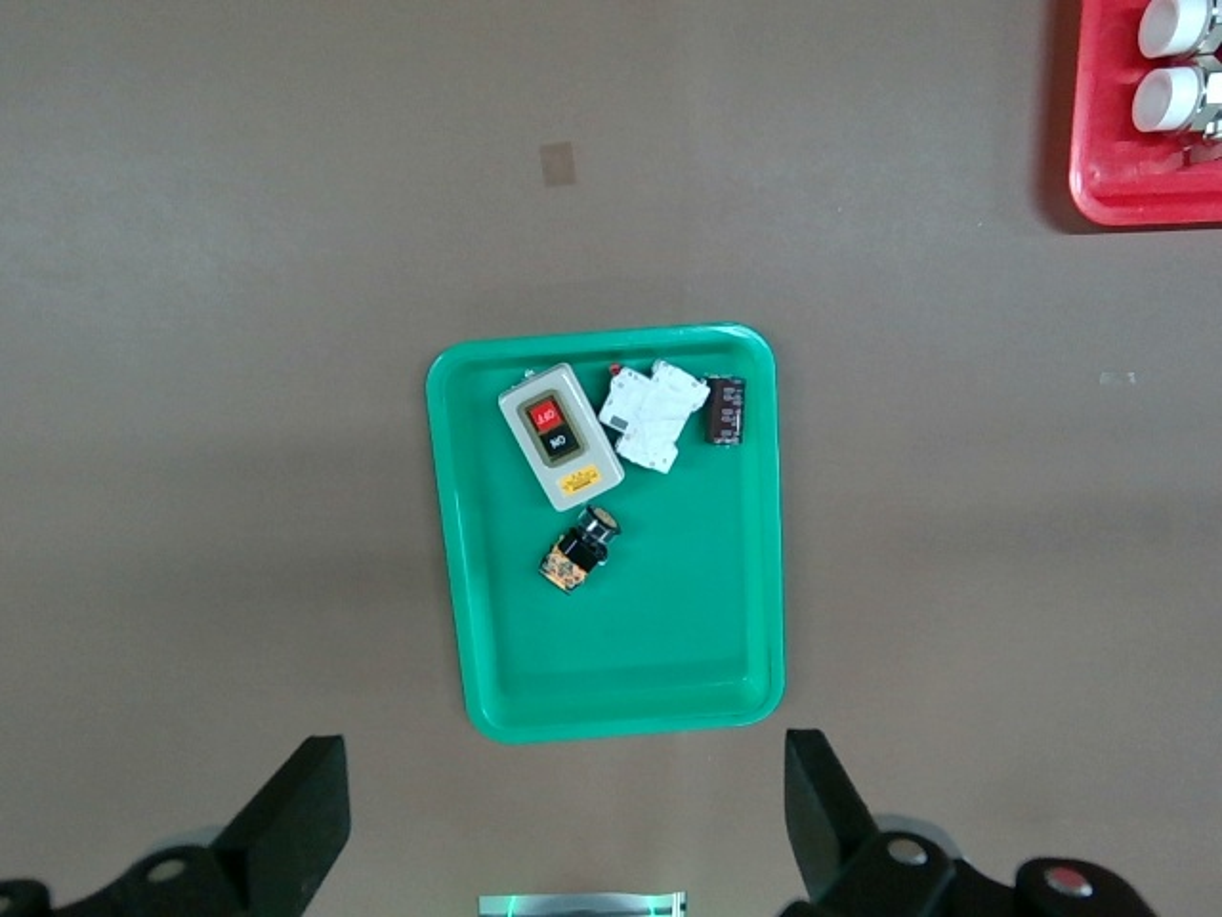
### Of right or left, which half of the picture contains the part of the plain red tray @ (1131, 176)?
A. right
B. left
A. right

### To push the plain red tray @ (1131, 176) off the nearer of the photo's left and right edges, which side of it do I poke, left or right?
A. left
B. right
A. left

